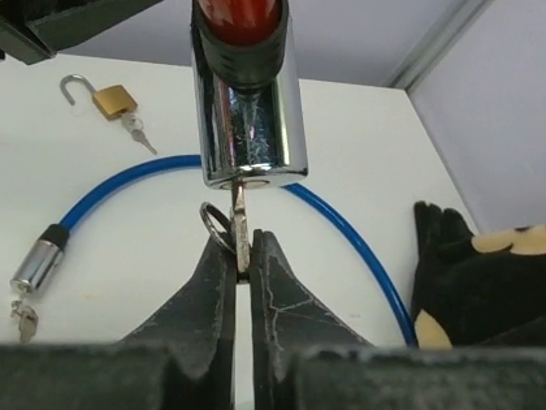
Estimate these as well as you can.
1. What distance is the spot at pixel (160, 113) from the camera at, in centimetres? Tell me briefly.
The depth is 60.2 centimeters.
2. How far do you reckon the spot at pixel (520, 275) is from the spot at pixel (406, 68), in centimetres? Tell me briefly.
Estimated: 42.1 centimeters.
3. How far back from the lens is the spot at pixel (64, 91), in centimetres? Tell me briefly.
Looks like 55.8 centimeters.
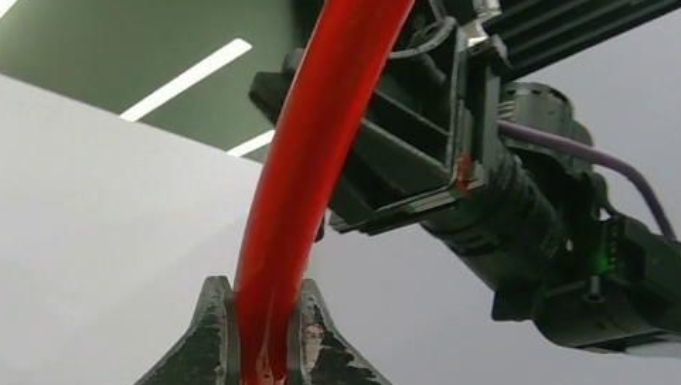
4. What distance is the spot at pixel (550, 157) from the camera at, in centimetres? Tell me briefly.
The depth is 35.2 centimeters.
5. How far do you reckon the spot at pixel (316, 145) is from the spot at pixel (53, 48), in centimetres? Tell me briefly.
Estimated: 126.5 centimeters.
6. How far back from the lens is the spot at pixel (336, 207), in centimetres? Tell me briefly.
Looks like 27.1 centimeters.
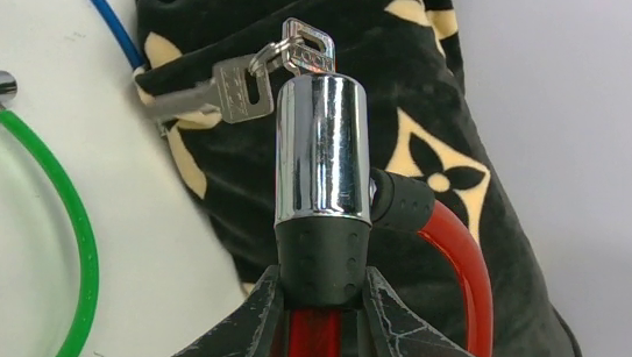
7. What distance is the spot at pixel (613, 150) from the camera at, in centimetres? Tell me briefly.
The depth is 59.8 centimeters.
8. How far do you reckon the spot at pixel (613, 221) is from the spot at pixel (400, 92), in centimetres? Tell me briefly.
Estimated: 33.6 centimeters.
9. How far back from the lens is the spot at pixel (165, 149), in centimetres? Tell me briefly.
Looks like 51.8 centimeters.
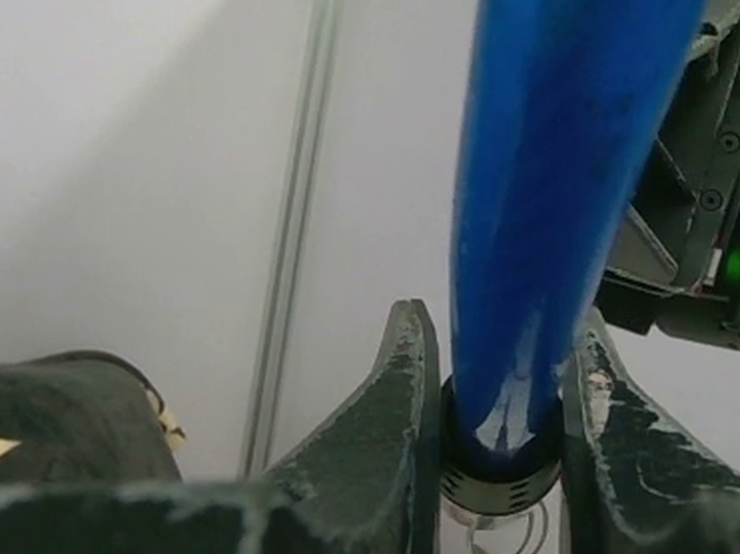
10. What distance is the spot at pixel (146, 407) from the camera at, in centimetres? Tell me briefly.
The depth is 84.3 centimeters.
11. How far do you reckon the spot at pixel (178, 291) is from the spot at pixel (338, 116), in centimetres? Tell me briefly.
Estimated: 30.2 centimeters.
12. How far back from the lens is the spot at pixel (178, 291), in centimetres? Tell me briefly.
Looks like 103.7 centimeters.
